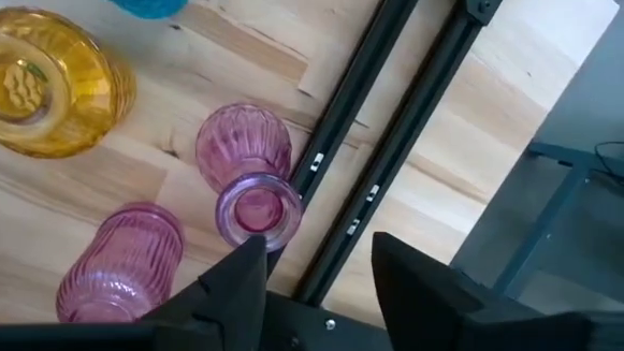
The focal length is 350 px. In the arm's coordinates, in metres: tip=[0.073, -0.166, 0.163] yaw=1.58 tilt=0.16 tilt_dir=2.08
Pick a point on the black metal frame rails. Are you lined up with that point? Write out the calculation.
Black metal frame rails: at (392, 157)
Spot straight below the gripper: (302, 212)
Gap right in the image ≈ 0.100 m
Gap up in the image ≈ -0.006 m, ignoring height (the point only appears above the landing spot because of the viewpoint)
Image right, in the arm's axes = (cos(yaw), sin(yaw)) = (cos(1.58), sin(1.58)) = (-0.009, 1.000)
Image up, in the arm's axes = (-sin(yaw), cos(yaw)) = (-1.000, -0.009)
Move = gap right * image right + gap up * image up = 0.100 * (-0.009, 1.000) + (-0.006) * (-1.000, -0.009) = (0.005, 0.100) m
New position = tip + move = (0.073, -0.166) + (0.005, 0.100) = (0.078, -0.066) m
Length of the move = sqrt(0.005^2 + 0.100^2) = 0.100 m
Lined up (within 0.02 m)? 0.100 >= 0.02, so no
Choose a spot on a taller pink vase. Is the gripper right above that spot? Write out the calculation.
Taller pink vase: at (256, 206)
Spot straight below the gripper: (302, 212)
Gap right in the image ≈ -0.018 m
Gap up in the image ≈ 0.002 m
Image right, in the arm's axes = (cos(yaw), sin(yaw)) = (cos(1.58), sin(1.58)) = (-0.009, 1.000)
Image up, in the arm's axes = (-sin(yaw), cos(yaw)) = (-1.000, -0.009)
Move = gap right * image right + gap up * image up = -0.018 * (-0.009, 1.000) + 0.002 * (-1.000, -0.009) = (-0.002, -0.018) m
New position = tip + move = (0.073, -0.166) + (-0.002, -0.018) = (0.071, -0.184) m
Length of the move = sqrt((-0.002)^2 + (-0.018)^2) = 0.018 m
Lined up (within 0.02 m)? 0.018 < 0.02, so yes
